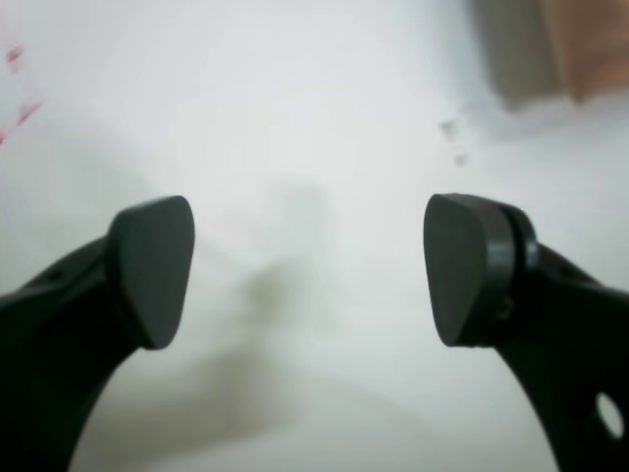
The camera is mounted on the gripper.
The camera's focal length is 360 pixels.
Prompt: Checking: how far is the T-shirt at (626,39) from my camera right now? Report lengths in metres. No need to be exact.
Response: The camera is 0.15 metres from the T-shirt at (626,39).

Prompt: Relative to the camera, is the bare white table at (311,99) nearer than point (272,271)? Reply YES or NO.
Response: YES

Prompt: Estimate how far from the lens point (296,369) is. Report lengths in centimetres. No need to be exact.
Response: 24 centimetres or so.

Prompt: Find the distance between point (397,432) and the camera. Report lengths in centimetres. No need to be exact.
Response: Approximately 22 centimetres.

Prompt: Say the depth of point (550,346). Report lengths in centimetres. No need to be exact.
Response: Estimated at 7 centimetres.

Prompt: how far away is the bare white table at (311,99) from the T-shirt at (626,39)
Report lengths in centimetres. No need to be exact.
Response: I get 14 centimetres.

